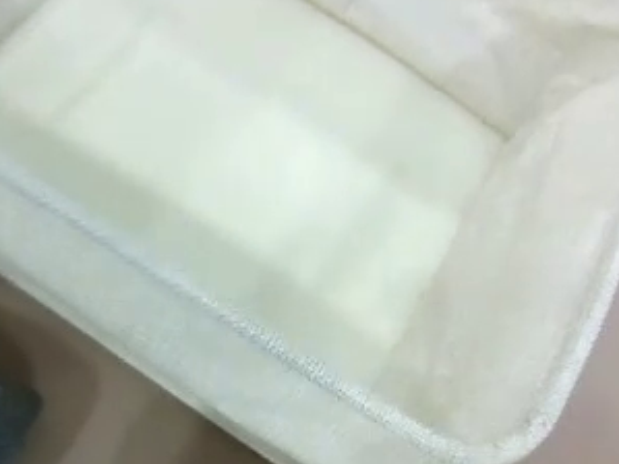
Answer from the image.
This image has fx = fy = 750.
the surface at x=605, y=117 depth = 28.7 centimetres.
deeper object, the surface at x=448, y=398 vs the surface at x=448, y=34 = The surface at x=448, y=34.
the surface at x=510, y=106 depth estimate = 35.9 centimetres.
measured distance the surface at x=197, y=30 to the surface at x=510, y=106 = 15.6 centimetres.
